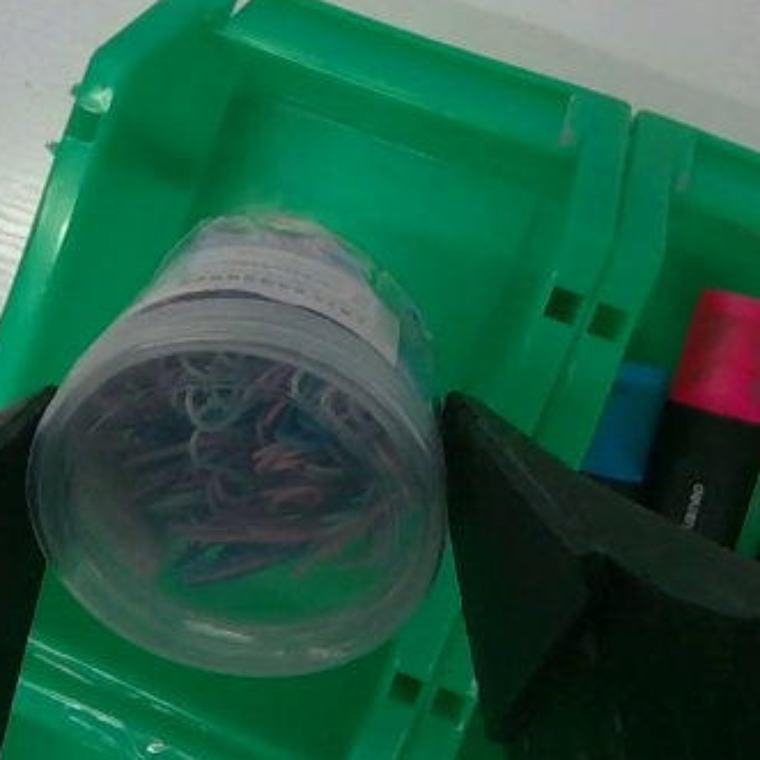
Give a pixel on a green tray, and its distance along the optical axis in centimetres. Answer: (311, 65), 23.0 centimetres
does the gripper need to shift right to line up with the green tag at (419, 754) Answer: No green tag in view, so I can't say.
